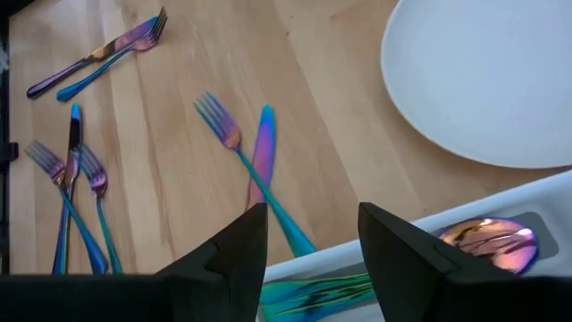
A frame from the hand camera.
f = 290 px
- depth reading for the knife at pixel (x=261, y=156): 288 mm
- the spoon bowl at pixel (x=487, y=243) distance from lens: 196 mm
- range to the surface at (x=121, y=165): 341 mm
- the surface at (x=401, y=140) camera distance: 253 mm
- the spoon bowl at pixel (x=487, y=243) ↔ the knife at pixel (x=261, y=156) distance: 197 mm
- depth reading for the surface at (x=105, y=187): 339 mm
